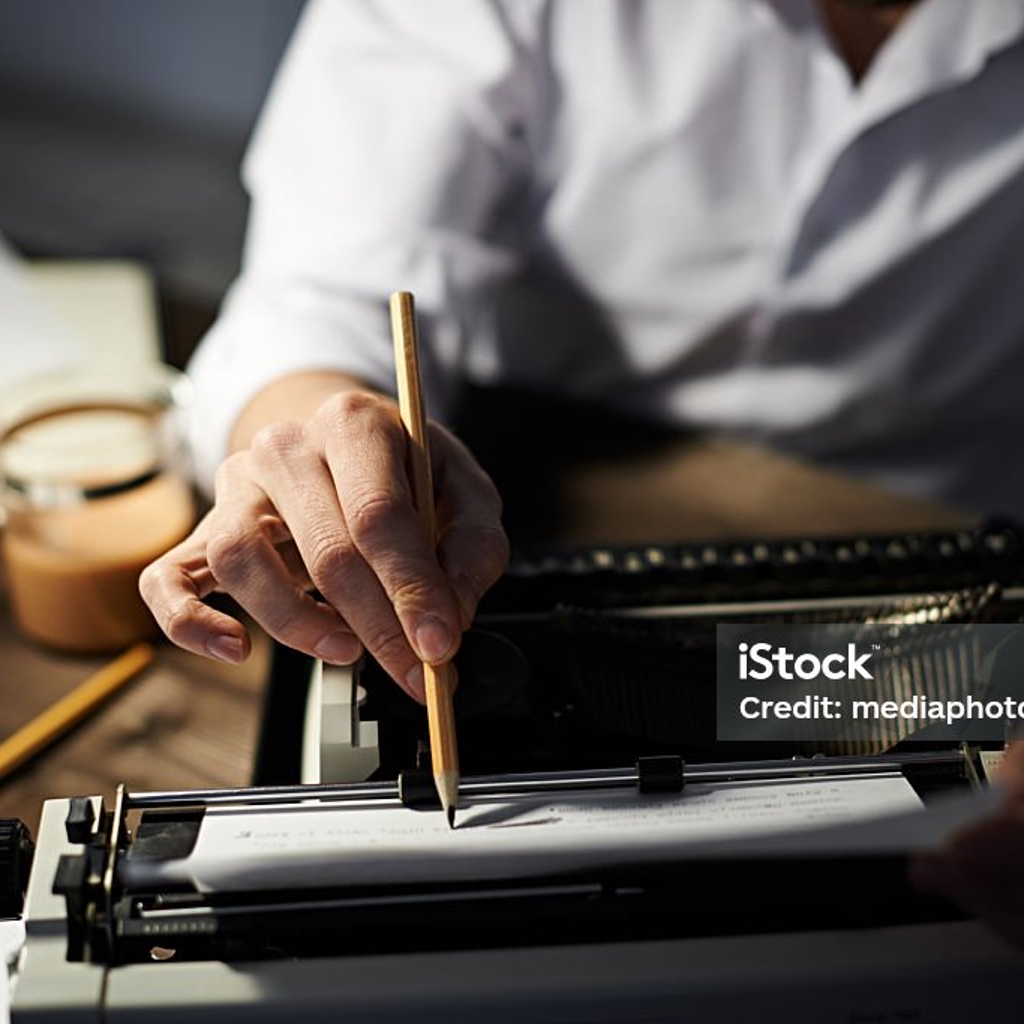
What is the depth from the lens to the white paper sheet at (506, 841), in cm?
51.3
